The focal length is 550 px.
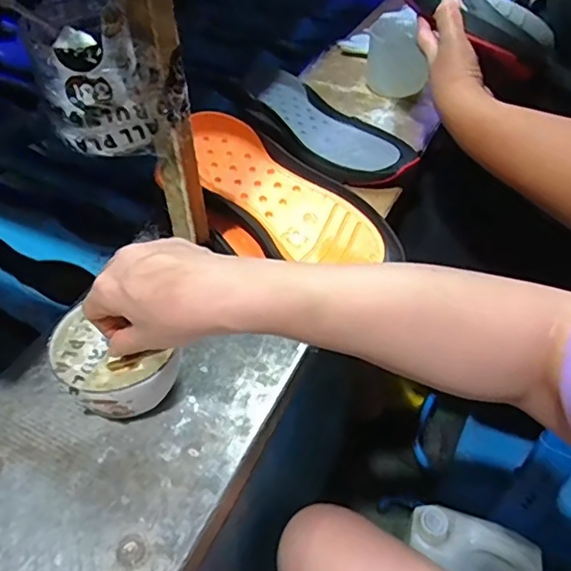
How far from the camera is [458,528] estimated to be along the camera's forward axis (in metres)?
0.810

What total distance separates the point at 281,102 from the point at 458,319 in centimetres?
55.0

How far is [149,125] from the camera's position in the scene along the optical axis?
43.1 centimetres

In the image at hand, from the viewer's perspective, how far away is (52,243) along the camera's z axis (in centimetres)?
70.4

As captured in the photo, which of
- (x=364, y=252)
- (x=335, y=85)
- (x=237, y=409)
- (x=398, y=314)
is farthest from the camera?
(x=335, y=85)

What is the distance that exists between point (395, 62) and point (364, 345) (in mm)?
604

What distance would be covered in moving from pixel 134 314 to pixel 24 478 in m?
0.186

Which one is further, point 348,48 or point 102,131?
point 348,48

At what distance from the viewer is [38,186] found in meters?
0.811

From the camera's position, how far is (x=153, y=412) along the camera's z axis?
472 mm

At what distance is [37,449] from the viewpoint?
1.482 ft

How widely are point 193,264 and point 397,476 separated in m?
0.931

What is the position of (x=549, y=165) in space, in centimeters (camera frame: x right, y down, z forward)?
(20.9, -9.6, 43.3)

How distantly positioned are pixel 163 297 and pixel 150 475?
6.89 inches

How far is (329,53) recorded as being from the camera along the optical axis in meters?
0.949

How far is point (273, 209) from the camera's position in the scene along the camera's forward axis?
0.573 m

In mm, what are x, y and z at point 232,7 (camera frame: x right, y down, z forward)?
(-128, -671, 1276)

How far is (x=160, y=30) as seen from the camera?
38.3 cm

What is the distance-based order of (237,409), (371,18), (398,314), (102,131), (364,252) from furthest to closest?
1. (371,18)
2. (364,252)
3. (237,409)
4. (102,131)
5. (398,314)

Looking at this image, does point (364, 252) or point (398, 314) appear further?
point (364, 252)

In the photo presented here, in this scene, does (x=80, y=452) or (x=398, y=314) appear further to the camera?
(x=80, y=452)

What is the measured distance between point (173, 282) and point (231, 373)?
0.590 ft

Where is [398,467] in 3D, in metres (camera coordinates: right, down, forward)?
(0.228, 0.364, 1.146)
